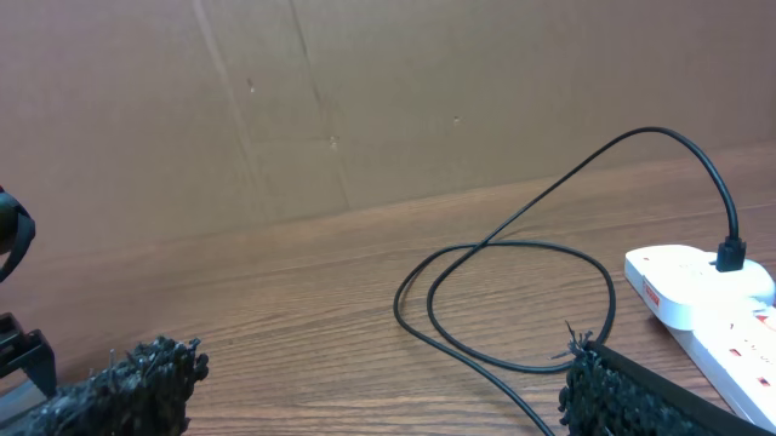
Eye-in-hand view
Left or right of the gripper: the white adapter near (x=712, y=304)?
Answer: right
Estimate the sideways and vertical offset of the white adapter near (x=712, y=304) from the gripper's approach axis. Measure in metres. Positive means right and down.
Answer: 0.21, 0.09
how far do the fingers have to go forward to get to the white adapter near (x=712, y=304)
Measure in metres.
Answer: 0.14
